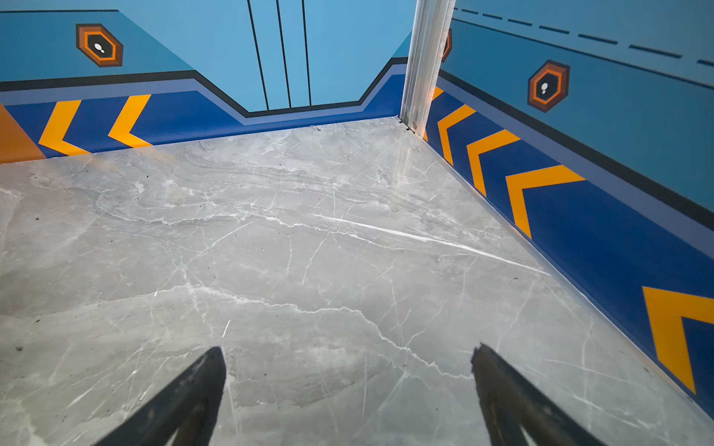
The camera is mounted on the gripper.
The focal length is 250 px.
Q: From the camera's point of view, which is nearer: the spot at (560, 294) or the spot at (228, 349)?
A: spot at (228, 349)
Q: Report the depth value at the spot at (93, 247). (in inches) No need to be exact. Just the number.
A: 9
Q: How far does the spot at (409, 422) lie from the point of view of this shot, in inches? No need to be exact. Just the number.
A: 6
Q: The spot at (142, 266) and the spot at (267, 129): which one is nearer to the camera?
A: spot at (142, 266)
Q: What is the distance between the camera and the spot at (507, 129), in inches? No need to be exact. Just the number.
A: 13
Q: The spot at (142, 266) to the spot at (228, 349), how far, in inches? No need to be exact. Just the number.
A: 5
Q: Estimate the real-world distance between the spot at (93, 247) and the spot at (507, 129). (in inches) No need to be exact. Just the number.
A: 19
